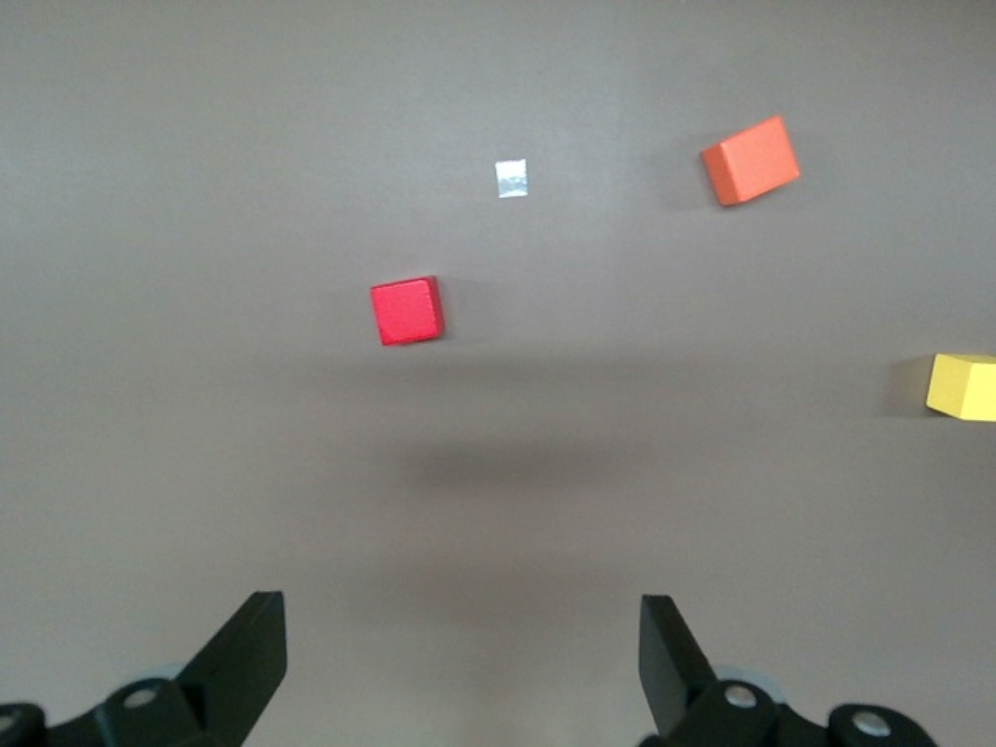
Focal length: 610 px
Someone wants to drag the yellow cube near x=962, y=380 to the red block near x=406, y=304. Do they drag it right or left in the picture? Left.
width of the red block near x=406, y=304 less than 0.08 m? Yes.
